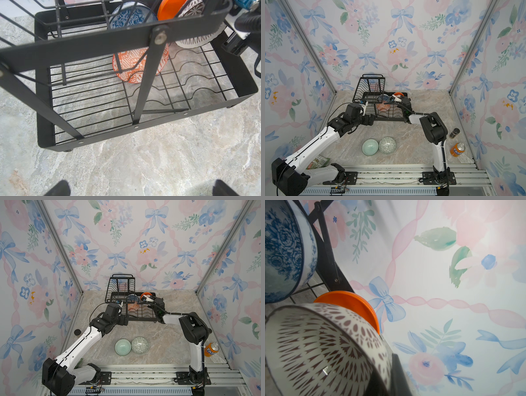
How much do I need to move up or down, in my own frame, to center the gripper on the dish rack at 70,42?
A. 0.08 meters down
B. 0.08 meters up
B.
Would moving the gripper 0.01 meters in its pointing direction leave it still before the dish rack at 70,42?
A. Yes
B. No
A.
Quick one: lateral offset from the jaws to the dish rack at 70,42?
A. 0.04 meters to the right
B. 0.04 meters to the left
B.
